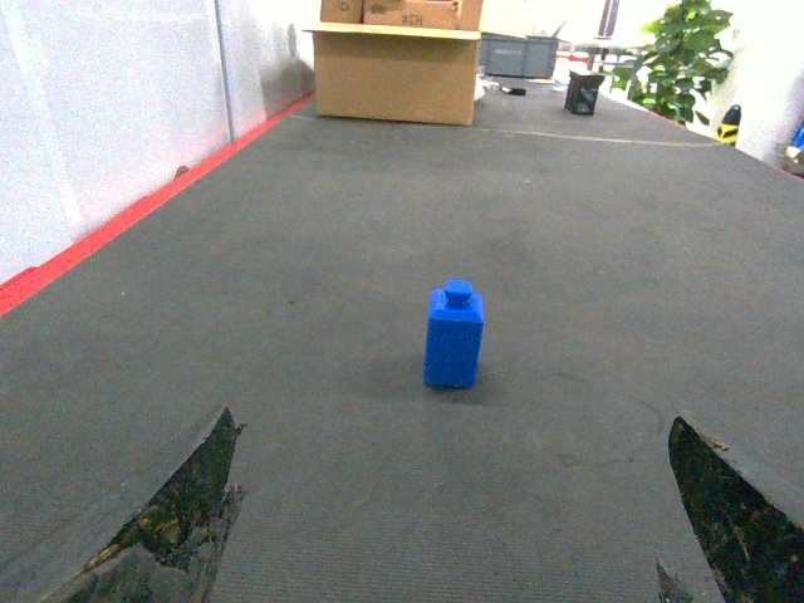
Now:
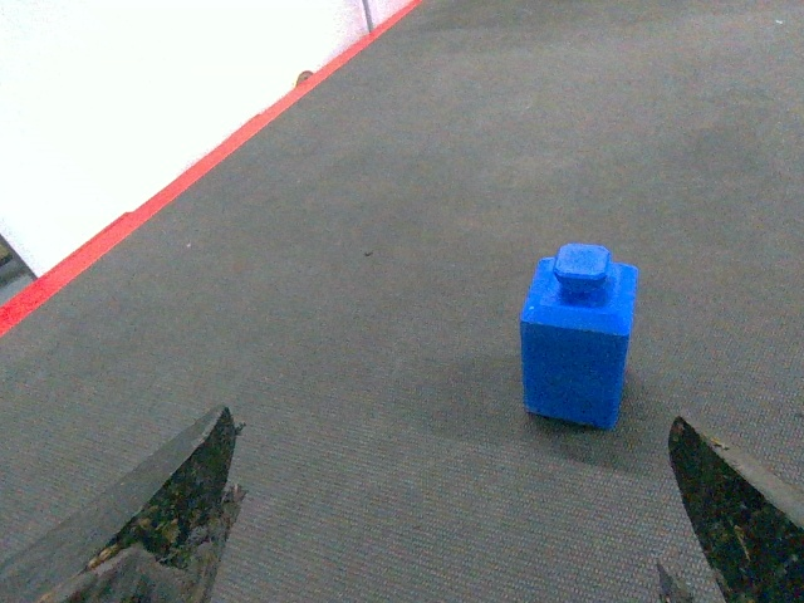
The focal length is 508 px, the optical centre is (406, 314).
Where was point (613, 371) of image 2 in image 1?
[475, 347]
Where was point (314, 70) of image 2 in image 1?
[190, 167]
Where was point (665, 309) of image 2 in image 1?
[490, 331]
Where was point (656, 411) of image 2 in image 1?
[493, 378]
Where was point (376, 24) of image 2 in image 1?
[237, 136]
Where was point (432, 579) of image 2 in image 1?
[391, 465]
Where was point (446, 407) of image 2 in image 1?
[375, 385]
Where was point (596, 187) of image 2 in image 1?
[438, 267]
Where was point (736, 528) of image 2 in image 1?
on the gripper
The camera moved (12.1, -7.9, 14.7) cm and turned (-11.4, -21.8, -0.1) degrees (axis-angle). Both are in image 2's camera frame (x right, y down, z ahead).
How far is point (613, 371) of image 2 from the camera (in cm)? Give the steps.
Same point in image 1: (475, 347)
Lens distortion: small
Without the rotation = (475, 347) rotated by (11.4, 21.8, 0.1) degrees = (696, 242)
Shift in y = 242 − 371 = -129 px
Pixels from centre = 242 − 314 = -72 px
Depth = (focal length × move down − pixels from centre × move ahead) ÷ shift = (508 × (-7.9) − (-72) × 14.7) ÷ (-129) = (-4013.2 − (-1058.4)) ÷ (-129) = -2954.8 ÷ (-129) = 22.9 cm
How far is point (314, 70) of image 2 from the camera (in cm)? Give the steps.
Same point in image 1: (190, 167)
Lens distortion: small
Without the rotation = (190, 167) rotated by (11.4, 21.8, 0.1) degrees = (388, 66)
Shift in x = 388 − 314 = 74 px
Pixels from centre = 388 − 406 = -18 px
Depth = (focal length × move right − pixels from centre × move ahead) ÷ shift = (508 × 12.1 − (-18) × 14.7) ÷ 74 = (6146.8 − (-264.6)) ÷ 74 = 6411.4 ÷ 74 = 86.6 cm
